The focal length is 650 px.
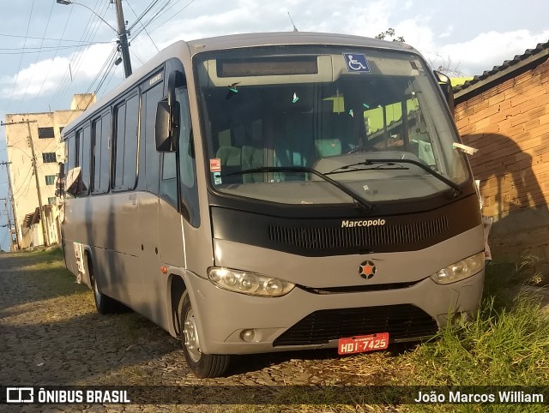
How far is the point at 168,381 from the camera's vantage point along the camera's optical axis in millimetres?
5453

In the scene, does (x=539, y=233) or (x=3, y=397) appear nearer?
(x=3, y=397)

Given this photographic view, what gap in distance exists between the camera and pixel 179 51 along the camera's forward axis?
554 cm

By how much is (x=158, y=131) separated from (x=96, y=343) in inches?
126

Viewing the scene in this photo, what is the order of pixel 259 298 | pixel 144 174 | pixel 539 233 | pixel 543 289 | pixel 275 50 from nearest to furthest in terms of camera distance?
pixel 259 298, pixel 275 50, pixel 144 174, pixel 543 289, pixel 539 233

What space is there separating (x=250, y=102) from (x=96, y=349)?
340 cm

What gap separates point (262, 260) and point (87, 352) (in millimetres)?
3114

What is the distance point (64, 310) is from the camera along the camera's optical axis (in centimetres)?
992

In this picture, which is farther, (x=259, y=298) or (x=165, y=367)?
(x=165, y=367)

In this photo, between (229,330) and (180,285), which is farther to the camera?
(180,285)

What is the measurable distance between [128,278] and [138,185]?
1223mm

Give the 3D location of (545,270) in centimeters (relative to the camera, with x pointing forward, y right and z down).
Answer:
(1004, 421, 99)

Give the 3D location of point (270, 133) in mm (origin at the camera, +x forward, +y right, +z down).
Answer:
(5160, -31, -586)

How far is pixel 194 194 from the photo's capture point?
16.4 ft

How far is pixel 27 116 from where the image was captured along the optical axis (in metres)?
61.9

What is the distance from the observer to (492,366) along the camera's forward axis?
4574mm

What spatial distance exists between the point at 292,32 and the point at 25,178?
212ft

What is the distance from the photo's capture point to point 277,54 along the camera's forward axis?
5430 millimetres

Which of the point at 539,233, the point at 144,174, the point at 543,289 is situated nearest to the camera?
the point at 144,174

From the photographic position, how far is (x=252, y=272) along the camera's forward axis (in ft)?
15.0

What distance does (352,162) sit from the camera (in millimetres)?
5094

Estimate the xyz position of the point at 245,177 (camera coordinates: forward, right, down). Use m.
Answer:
(4.90, -0.22, -0.22)

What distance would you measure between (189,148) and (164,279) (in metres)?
1.33
